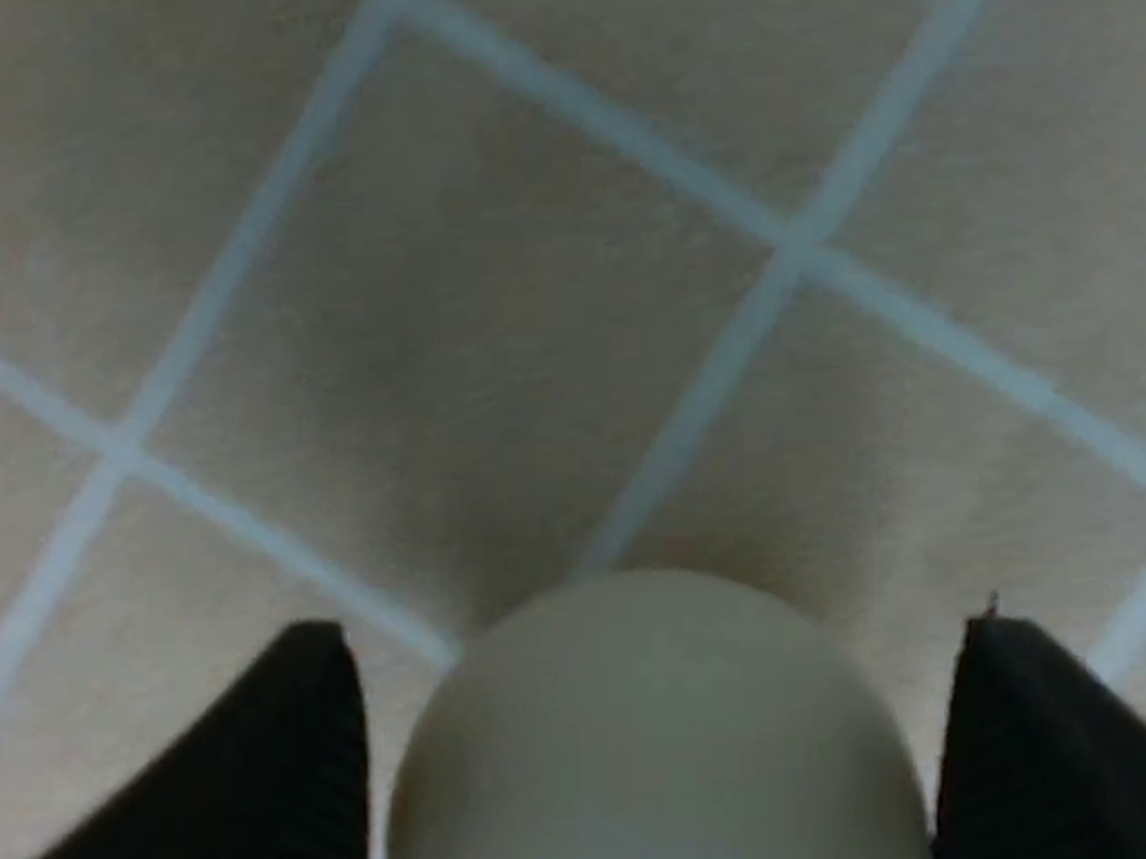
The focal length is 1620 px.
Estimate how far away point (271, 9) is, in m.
0.135
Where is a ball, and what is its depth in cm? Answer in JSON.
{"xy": [654, 789], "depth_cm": 10.6}
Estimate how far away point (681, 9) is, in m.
0.133
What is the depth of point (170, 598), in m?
0.143
